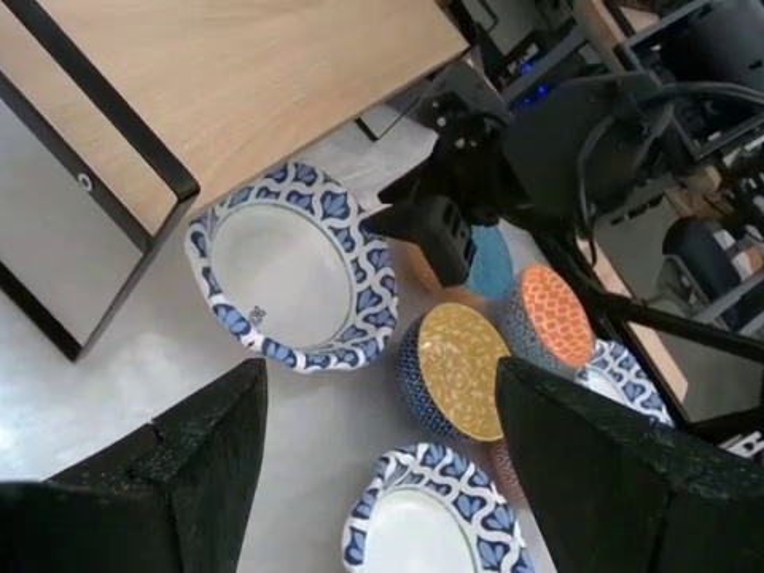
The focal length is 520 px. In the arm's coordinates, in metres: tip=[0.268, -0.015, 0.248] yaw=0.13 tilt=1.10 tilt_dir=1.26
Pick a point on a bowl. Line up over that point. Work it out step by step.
Bowl: at (452, 349)
Going straight down, the gripper lands at: (61, 529)
Error right in the image ≈ 0.252 m
Error up in the image ≈ 0.158 m
Image right, in the arm's axes = (cos(yaw), sin(yaw)) = (cos(0.13), sin(0.13)) = (0.992, 0.130)
Image up, in the arm's axes = (-sin(yaw), cos(yaw)) = (-0.130, 0.992)
Move = error right × image right + error up × image up = 0.252 × (0.992, 0.130) + 0.158 × (-0.130, 0.992) = (0.229, 0.189) m
Goal = tip + move = (0.268, -0.015) + (0.229, 0.189) = (0.497, 0.174) m
Distance to move = √(0.229² + 0.189²) = 0.297 m
Lined up already (within 0.02 m)? 0.297 ≥ 0.02, so no
